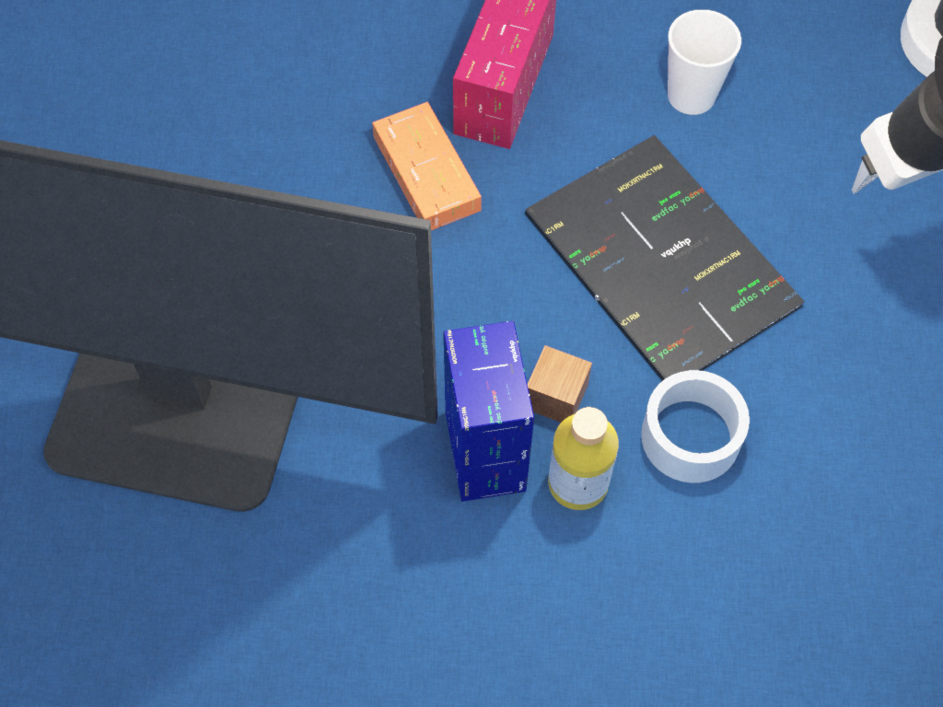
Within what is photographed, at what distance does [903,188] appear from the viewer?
1486mm

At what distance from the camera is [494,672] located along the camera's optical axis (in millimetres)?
1248

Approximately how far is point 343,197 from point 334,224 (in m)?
0.51

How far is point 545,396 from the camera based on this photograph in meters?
1.32

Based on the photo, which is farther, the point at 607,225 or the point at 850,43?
the point at 850,43

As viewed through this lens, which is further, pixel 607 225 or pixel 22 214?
pixel 607 225

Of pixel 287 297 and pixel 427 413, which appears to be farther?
pixel 427 413

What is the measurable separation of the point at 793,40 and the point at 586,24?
23.2 centimetres

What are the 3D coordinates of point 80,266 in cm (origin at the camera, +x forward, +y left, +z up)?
(111.8, 31.0, 6.9)

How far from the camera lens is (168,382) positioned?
131.2cm

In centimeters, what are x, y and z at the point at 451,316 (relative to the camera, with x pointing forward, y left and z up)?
(141.2, 2.0, 3.7)

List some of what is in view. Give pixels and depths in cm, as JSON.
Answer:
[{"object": "box", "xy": [501, 68], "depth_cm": 143.4}, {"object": "cup", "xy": [703, 47], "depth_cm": 151.1}]

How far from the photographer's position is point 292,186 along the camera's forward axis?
1482 mm

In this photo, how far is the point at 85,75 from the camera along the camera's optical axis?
1548mm

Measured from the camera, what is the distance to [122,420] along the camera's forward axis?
1.35m

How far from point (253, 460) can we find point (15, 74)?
0.55 meters

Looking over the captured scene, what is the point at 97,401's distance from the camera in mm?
1356

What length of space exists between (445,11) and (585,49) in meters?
0.17
